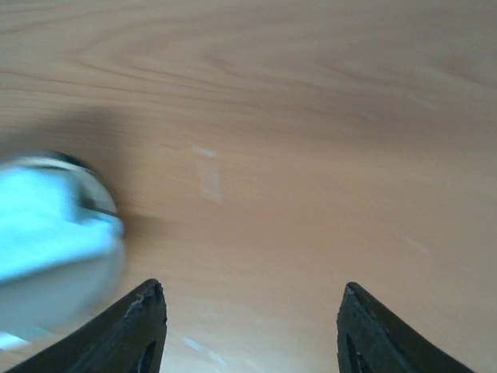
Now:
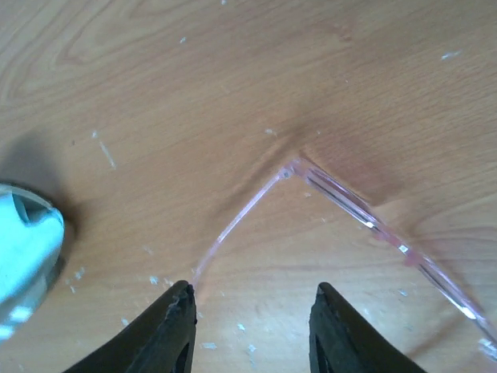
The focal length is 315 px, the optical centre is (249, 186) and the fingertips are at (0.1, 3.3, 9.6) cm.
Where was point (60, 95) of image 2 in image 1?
[178, 89]
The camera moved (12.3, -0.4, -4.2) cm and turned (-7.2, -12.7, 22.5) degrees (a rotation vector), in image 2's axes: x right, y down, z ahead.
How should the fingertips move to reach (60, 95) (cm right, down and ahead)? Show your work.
In image 1: (178, 89)
Lens distortion: small
Without the rotation = (178, 89) rotated by (7.2, 12.7, -22.5) degrees = (207, 71)
Shift in x = 207 - 60 = 147 px
Pixels from centre = 207 - 249 = -42 px
Depth = (focal length * move right - pixels from centre * move ahead) / shift = (315 * 12.3 - (-42) * (-4.2)) / 147 = (3874.5 - 176.4) / 147 = 3698.1 / 147 = 25.2 cm
Right of the camera = (x - centre x) * depth / focal length = (60 - 249) * 25.2 / 315 = -15.1 cm
Down from the camera = (y - centre y) * depth / focal length = (95 - 186) * 25.2 / 315 = -7.3 cm
From the fingertips = (right, down, depth) - fingertips = (-15.1, -7.3, 25.2) - (0.1, 3.3, 9.6) = (-15.2, -10.6, 15.6) cm
Would the fingertips close on that exact spot? no
